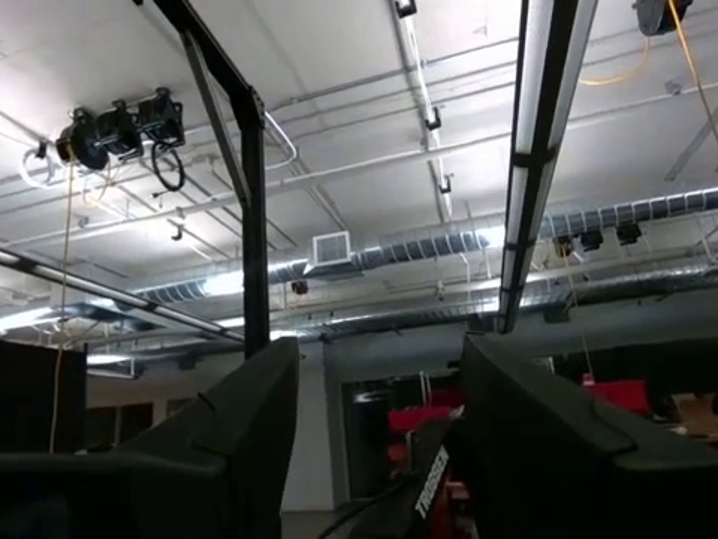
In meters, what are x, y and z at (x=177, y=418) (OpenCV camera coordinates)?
(-0.026, 0.021, 0.066)

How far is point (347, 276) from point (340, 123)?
6.419 ft

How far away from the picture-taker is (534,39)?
5.114 feet

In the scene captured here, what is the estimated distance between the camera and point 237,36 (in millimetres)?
2417

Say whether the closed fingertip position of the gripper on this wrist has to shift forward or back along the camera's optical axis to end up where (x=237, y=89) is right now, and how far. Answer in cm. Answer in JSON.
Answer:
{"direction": "forward", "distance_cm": 77.1}

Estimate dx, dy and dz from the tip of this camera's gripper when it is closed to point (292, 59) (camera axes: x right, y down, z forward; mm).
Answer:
(-370, -1162, 2507)

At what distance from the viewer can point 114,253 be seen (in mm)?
4487

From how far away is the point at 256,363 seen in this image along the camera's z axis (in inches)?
3.45

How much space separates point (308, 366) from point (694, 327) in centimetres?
415.9

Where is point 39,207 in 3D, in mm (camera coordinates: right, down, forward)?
(-2530, -491, 3669)

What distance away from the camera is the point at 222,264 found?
15.698 feet

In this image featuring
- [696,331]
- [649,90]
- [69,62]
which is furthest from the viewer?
[696,331]

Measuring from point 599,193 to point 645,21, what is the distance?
2221 millimetres

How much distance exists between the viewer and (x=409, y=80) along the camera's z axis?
2.877 m

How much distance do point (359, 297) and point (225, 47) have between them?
3.614 meters

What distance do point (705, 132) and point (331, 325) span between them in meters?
3.919

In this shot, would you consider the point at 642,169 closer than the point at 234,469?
No

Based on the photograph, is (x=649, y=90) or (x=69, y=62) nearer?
(x=69, y=62)

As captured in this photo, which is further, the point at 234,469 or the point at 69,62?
the point at 69,62

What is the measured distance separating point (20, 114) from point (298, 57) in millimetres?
1692

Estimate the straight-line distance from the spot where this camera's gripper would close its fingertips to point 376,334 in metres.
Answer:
5.933

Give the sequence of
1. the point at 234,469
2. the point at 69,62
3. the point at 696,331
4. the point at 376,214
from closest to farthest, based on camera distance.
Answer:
the point at 234,469, the point at 69,62, the point at 376,214, the point at 696,331

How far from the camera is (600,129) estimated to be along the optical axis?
347.2cm

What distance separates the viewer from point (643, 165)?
3.970 meters

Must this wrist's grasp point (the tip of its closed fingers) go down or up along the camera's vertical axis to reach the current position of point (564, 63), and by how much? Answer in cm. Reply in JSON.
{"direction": "up", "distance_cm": 70.0}

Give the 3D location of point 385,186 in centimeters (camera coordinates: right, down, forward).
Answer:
(20.1, -66.4, 390.9)

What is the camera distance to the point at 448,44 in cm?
264.7
